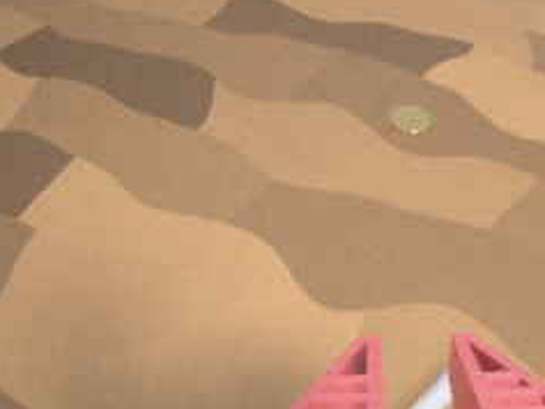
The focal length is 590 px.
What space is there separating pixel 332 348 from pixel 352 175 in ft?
0.304

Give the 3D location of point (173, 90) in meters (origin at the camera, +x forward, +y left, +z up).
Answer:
(0.329, 0.056, 0.064)

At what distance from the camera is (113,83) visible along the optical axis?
336 mm

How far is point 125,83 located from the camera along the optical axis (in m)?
0.335

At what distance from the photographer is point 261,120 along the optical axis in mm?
310

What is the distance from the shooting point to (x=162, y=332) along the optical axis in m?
0.230

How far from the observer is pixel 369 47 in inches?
13.97

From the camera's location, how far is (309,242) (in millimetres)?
257

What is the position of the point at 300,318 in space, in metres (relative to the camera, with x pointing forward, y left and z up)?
(0.232, -0.011, -0.045)

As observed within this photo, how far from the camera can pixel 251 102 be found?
32.0 cm

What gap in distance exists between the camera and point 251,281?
24.4cm
